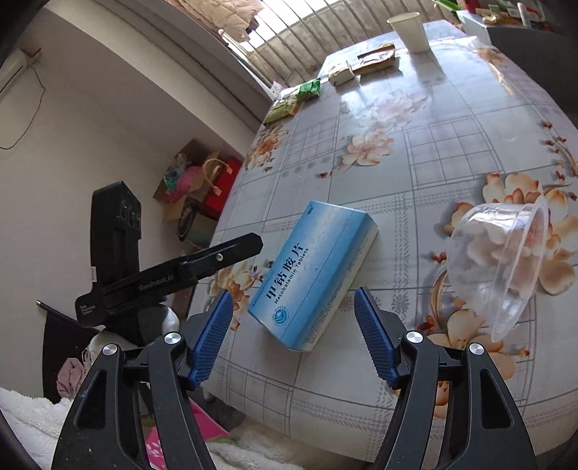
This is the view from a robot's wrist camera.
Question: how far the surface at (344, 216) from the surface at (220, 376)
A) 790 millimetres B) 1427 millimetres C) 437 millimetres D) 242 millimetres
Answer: D)

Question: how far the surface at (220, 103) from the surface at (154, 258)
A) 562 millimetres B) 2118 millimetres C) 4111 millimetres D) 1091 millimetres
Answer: D)

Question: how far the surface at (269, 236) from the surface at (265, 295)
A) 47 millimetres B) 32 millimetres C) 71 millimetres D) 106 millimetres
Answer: D)

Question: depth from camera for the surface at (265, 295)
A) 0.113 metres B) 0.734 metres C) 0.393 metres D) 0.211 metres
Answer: D)

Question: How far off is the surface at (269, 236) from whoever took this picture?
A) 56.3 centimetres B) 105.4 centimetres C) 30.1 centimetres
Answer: C)

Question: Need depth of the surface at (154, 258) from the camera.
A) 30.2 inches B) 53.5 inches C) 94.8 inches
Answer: B)

